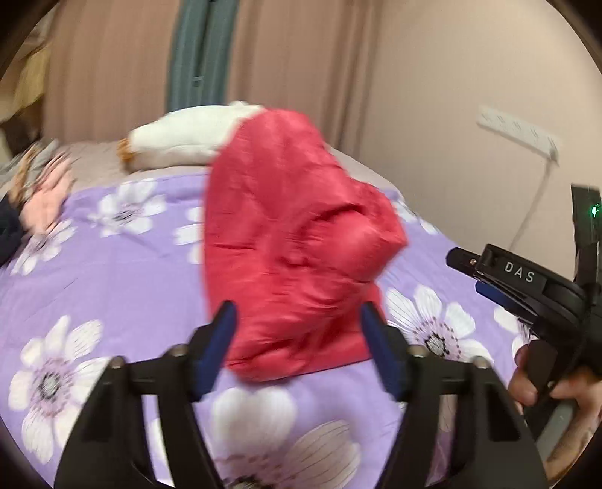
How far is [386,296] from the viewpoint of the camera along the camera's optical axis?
375 mm

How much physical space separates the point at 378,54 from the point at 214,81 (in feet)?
3.502

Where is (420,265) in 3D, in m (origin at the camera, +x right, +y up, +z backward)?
(0.256, -0.040, -0.454)

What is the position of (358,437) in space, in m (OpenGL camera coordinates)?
(0.063, -0.212, -0.188)

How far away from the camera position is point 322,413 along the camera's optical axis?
0.702ft

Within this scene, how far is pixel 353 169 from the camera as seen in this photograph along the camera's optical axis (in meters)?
0.816

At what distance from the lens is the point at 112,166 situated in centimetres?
70.3

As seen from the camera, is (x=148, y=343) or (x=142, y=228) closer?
(x=148, y=343)

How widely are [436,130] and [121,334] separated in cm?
134.0

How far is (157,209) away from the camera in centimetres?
53.9

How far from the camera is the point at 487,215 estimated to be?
732 mm

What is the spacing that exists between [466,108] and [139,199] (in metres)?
1.292

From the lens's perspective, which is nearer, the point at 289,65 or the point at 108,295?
the point at 108,295

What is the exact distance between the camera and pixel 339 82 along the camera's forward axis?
1232 mm

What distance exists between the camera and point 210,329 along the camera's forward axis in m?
0.088

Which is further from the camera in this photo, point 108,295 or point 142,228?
point 142,228

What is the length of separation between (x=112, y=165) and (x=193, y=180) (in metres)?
0.564

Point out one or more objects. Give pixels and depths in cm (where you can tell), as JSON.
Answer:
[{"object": "white soft toy", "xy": [181, 143], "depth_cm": 57.1}, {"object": "purple bedspread", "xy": [113, 263], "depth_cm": 36.6}, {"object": "small green light", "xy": [595, 208]}, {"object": "red puffy jacket", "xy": [294, 233]}, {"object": "white power strip", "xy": [516, 128]}]
